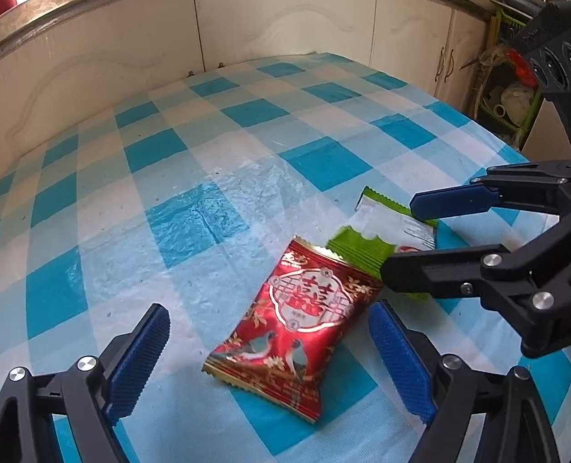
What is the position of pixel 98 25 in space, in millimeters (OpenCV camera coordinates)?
(-245, -279, 230)

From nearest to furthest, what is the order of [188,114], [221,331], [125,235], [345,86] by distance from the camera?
[221,331] < [125,235] < [188,114] < [345,86]

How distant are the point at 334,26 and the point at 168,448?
2.090 ft

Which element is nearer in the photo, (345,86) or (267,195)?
(267,195)

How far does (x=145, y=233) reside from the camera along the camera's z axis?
16.5cm

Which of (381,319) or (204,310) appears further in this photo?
(204,310)

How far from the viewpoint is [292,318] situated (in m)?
0.113

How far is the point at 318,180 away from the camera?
19.9cm

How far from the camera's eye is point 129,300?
0.134m

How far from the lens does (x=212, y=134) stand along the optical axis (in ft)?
0.802

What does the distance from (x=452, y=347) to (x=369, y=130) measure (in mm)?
206

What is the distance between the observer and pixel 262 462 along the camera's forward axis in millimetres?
85

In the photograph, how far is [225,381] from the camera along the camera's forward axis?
109 millimetres

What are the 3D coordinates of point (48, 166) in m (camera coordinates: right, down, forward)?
(-0.276, -0.077, 0.231)

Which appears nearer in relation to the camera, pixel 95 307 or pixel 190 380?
pixel 190 380

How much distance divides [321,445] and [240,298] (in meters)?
0.082

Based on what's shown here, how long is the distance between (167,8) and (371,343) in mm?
448

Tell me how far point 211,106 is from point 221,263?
0.715ft

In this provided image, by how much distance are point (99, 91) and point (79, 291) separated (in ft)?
1.063

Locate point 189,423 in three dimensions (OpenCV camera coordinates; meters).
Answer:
(-0.040, 0.085, 0.095)

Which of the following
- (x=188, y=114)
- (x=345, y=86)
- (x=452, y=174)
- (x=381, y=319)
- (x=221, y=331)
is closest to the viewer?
(x=381, y=319)

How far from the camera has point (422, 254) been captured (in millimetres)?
100

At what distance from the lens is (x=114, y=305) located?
13.1 cm
